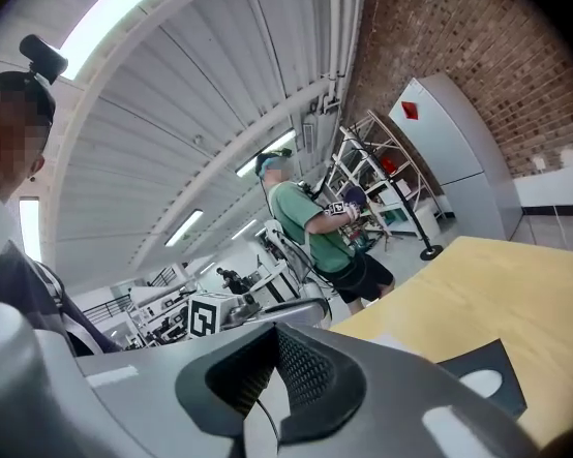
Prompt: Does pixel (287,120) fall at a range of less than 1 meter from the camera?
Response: No

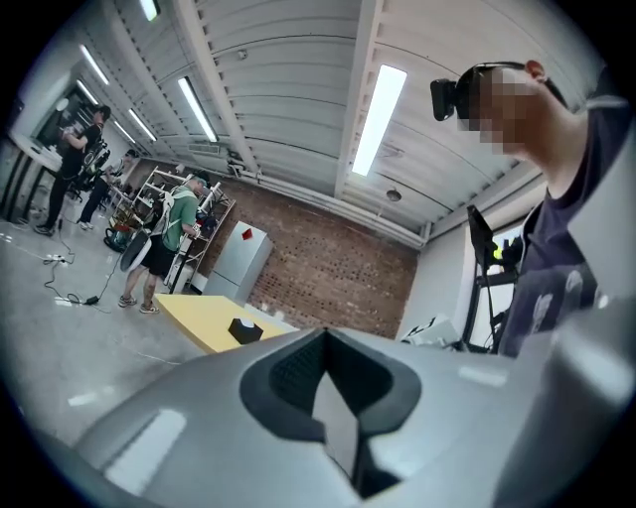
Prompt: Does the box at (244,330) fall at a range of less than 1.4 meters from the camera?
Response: Yes

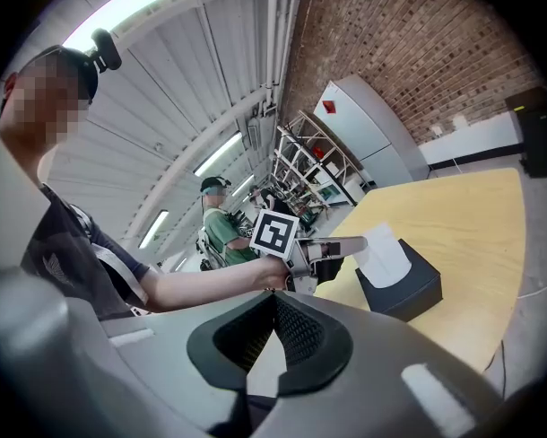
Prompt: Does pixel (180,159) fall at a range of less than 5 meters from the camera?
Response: Yes

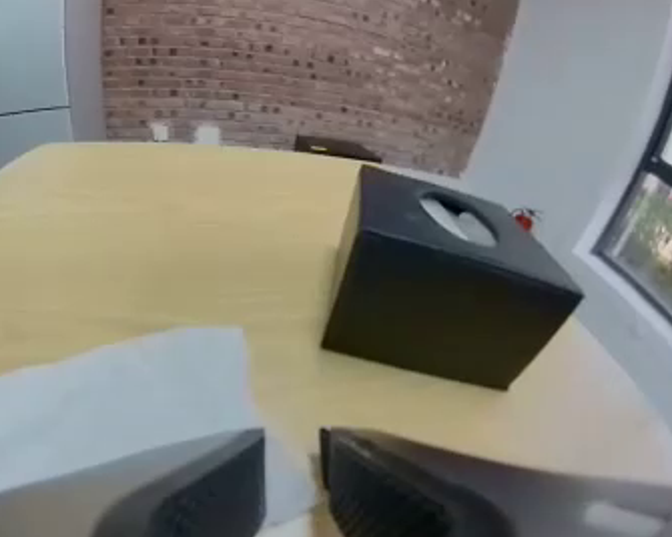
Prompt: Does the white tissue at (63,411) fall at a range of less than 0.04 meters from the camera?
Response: No

